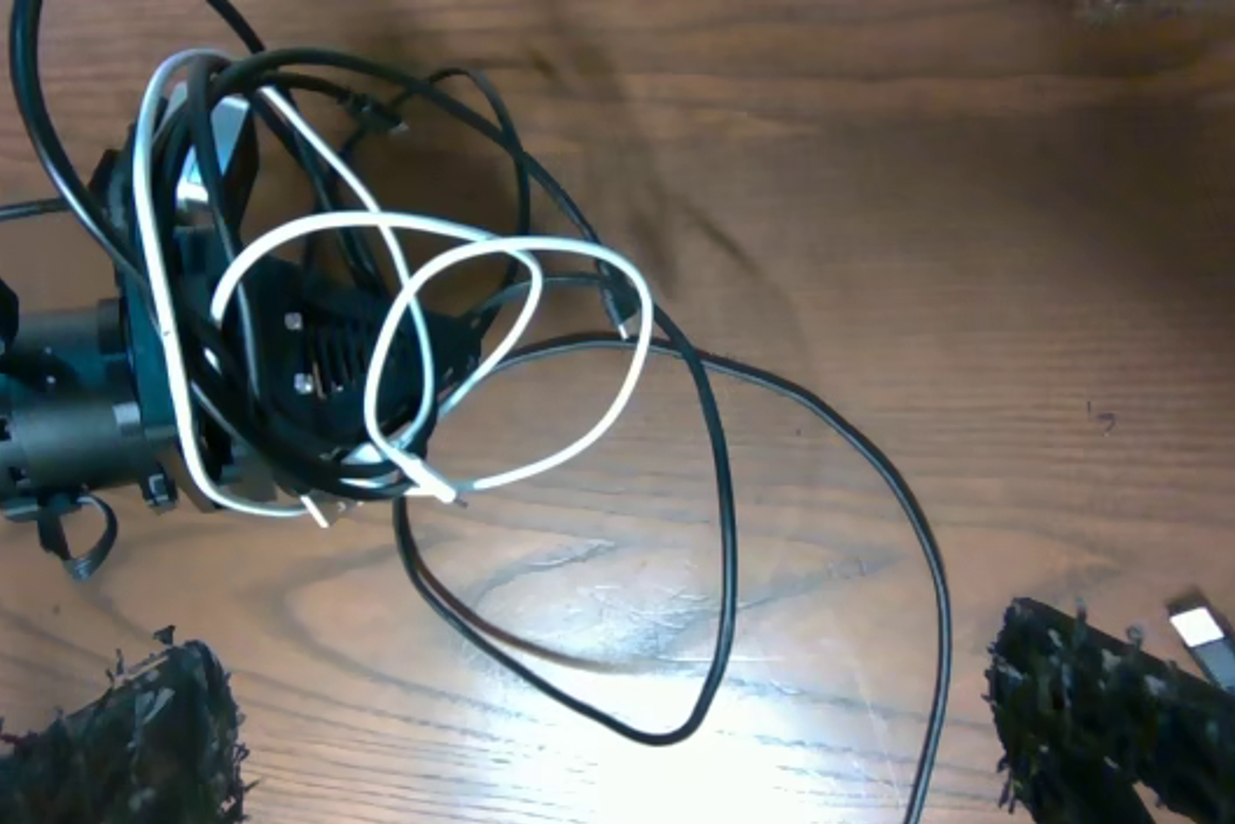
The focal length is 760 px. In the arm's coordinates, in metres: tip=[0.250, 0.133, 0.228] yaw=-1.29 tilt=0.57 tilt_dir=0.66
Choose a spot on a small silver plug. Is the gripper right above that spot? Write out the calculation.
Small silver plug: pixel (1201, 626)
Where the gripper would land: (721, 550)
Offset right in the image ≈ 0.178 m
Offset up in the image ≈ -0.024 m
Image right, in the arm's axes = (cos(yaw), sin(yaw)) = (cos(-1.29), sin(-1.29)) = (0.277, -0.961)
Image up, in the arm's axes = (-sin(yaw), cos(yaw)) = (0.961, 0.277)
Move = offset right · image right + offset up · image up = 0.178 · (0.277, -0.961) + (-0.024) · (0.961, 0.277) = (0.026, -0.178) m
Target = tip + move = (0.250, 0.133) + (0.026, -0.178) = (0.276, -0.045) m
Length of the move = √(0.026² + (-0.178)²) = 0.180 m
Lined up (within 0.02 m)? 0.180 ≥ 0.02, so no
